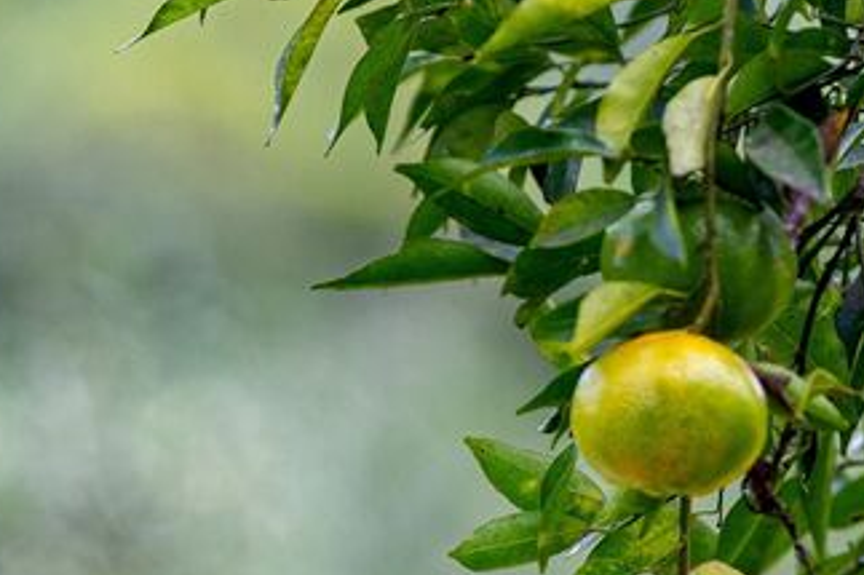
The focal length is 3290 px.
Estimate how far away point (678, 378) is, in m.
0.989
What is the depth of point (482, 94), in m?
1.213
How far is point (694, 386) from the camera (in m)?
0.989
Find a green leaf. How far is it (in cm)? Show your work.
Position in the image: (421, 266)
Edge pixels: (314, 287), (498, 258)
Size in pixels = √((498 - 314)² + (287 - 258)²) = 186 px
Real size ≈ 6.5 cm
Distance from the camera = focal length · real size / size in pixels = 3290 · 6.5 / 186 = 115.0 cm
